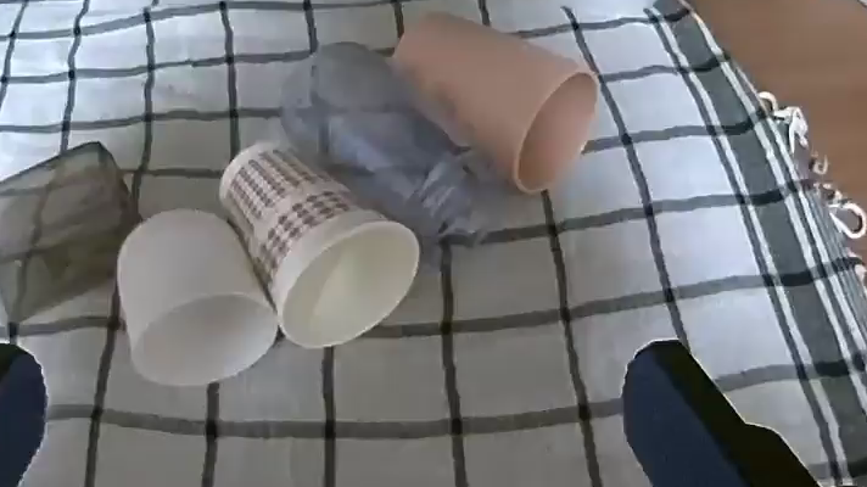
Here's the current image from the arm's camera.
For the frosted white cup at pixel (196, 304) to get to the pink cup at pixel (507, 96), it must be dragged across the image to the right.
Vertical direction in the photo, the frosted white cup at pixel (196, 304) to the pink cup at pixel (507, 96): up.
